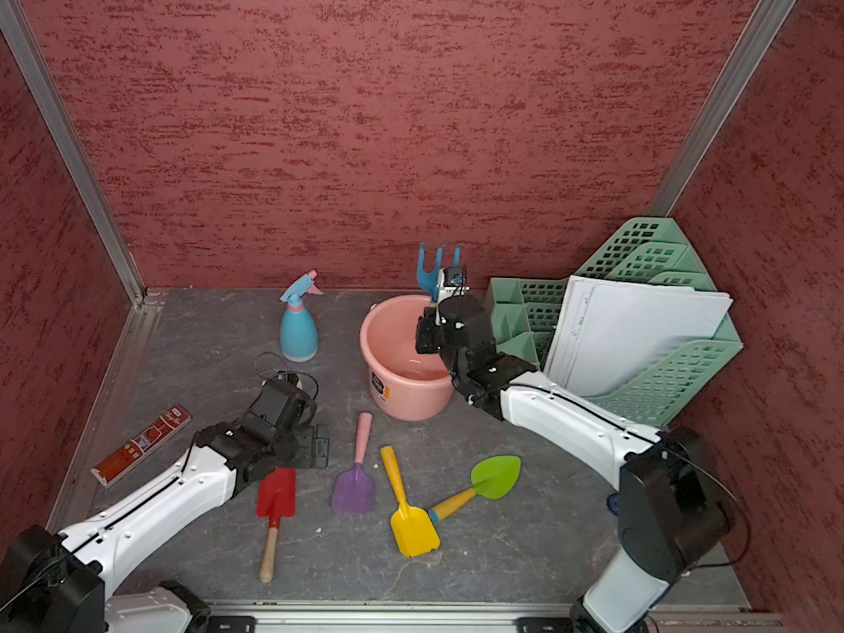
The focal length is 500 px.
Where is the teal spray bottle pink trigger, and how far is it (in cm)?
(299, 333), 106.8 cm
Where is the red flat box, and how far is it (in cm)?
(109, 471), 91.9 cm
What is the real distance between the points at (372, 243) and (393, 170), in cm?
19.5
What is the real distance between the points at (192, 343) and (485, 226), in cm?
71.8
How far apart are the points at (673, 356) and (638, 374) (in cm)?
7.0
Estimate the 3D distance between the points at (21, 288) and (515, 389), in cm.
80.8
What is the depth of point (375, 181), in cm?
102.7
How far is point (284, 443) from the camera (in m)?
0.708
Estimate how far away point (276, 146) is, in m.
0.967
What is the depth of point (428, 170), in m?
1.008
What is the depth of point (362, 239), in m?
1.145
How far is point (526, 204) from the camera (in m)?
1.073
